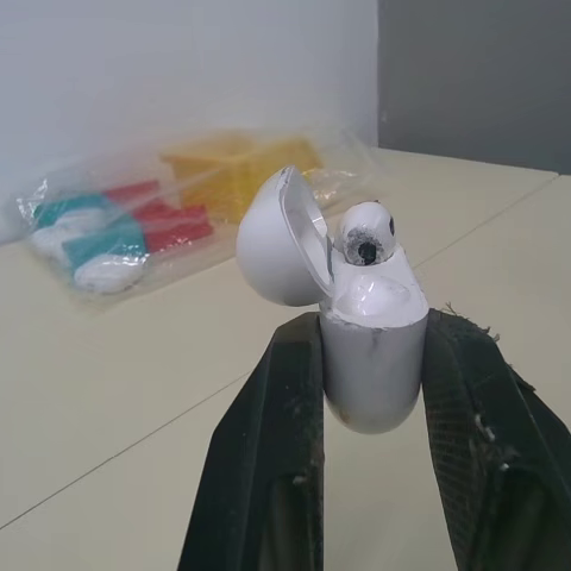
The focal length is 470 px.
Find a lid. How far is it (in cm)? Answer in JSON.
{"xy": [283, 244], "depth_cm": 7.8}
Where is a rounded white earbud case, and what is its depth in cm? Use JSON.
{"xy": [361, 280], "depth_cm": 8.1}
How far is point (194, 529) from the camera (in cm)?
5.5
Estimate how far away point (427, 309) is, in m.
0.083
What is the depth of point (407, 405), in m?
0.088
